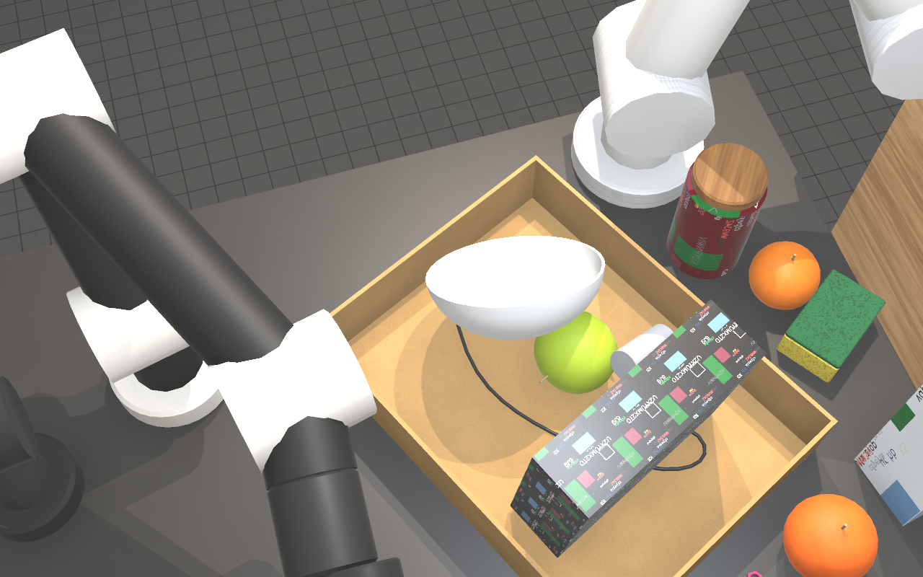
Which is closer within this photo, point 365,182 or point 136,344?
point 136,344

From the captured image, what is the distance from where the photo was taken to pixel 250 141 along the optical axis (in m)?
2.309

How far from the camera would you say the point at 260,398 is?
804 millimetres

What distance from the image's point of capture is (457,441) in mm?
1081

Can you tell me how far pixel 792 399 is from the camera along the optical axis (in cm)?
104.4

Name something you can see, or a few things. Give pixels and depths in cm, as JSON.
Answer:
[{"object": "sponge", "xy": [831, 325], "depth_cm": 109.7}, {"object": "jar", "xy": [717, 210], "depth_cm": 105.5}]

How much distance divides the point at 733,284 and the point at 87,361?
675mm

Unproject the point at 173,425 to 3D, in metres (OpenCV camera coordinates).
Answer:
(-0.283, 0.134, 1.085)

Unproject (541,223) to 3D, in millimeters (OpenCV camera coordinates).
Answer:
(87, -70, 1199)

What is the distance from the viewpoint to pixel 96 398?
1.108 m

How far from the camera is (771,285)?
1.107 m

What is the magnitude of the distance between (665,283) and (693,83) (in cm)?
19.7

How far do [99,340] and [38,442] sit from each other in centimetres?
16.9

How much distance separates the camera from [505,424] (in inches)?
42.88

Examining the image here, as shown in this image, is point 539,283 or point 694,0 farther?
point 539,283

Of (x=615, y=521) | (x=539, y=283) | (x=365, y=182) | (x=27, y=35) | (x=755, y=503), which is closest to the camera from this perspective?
(x=755, y=503)

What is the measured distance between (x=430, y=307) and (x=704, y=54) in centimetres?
37.2

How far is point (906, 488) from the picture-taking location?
3.299 ft
